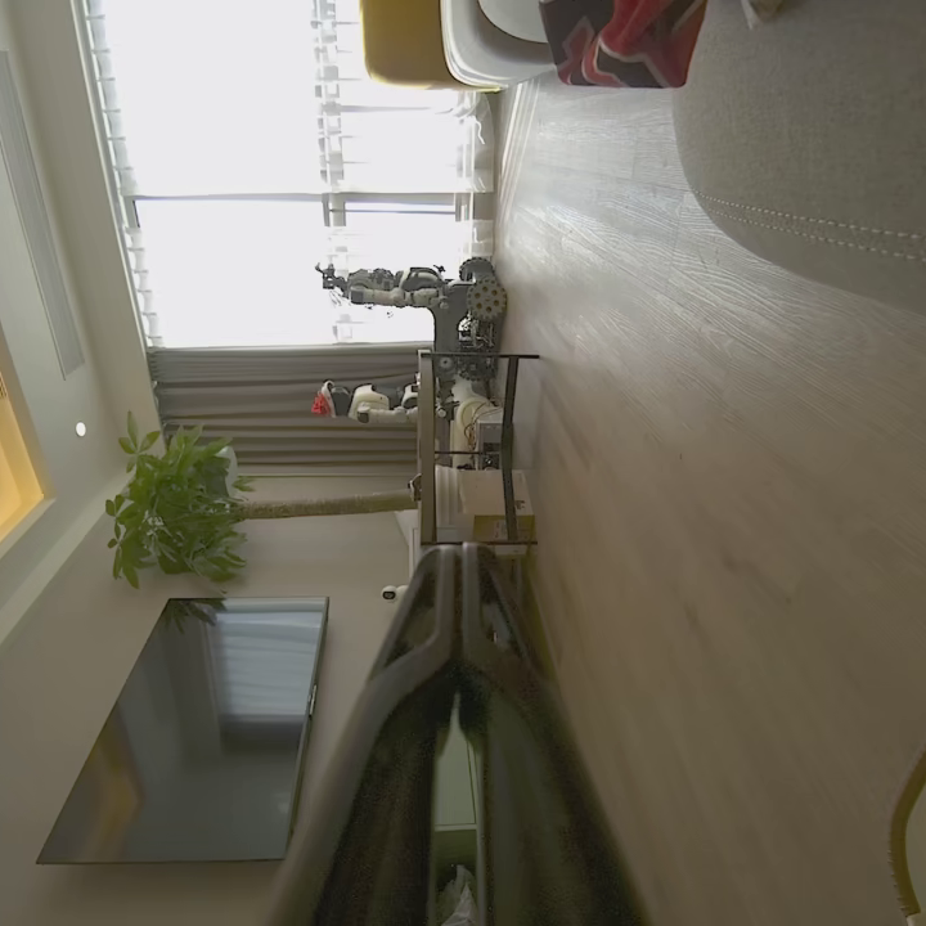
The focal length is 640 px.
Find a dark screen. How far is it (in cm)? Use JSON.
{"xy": [198, 732], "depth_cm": 255.1}
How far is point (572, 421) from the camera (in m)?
2.014
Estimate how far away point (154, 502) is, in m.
3.771
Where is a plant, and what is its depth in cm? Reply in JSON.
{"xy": [180, 508], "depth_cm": 378.1}
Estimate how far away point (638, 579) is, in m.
1.444
